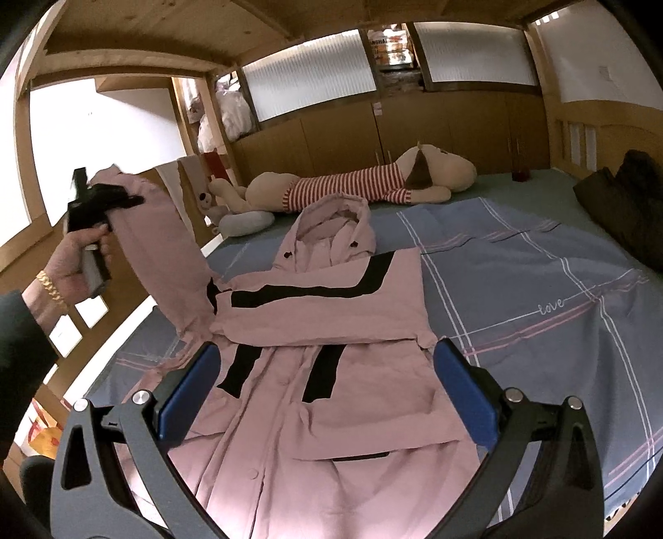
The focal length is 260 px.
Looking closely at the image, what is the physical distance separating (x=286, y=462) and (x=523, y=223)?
0.809m

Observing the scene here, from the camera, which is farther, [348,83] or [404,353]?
[348,83]

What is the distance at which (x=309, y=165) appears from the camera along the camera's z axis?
52.17 inches

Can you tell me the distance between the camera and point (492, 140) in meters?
1.039

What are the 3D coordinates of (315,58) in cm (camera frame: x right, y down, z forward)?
(-7.2, -117.2, 105.9)

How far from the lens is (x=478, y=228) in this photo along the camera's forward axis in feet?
2.088

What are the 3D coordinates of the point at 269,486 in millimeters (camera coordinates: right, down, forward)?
(-66, 242, 206)

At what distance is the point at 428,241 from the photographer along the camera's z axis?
2.171 feet

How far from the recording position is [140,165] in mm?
1841

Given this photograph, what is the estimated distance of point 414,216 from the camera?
824 millimetres

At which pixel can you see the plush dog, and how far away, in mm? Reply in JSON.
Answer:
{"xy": [373, 182], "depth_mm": 1024}

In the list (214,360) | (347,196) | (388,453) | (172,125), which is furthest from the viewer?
(172,125)

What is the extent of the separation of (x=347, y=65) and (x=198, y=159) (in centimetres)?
93.2

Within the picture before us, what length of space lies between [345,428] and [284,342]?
0.209 m

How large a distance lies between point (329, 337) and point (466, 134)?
1287 millimetres

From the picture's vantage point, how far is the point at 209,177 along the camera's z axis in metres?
1.158

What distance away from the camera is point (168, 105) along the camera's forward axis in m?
2.059

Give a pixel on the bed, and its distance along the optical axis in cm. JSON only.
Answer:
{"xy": [538, 265], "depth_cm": 43.2}

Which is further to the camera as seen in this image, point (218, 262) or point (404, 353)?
point (218, 262)
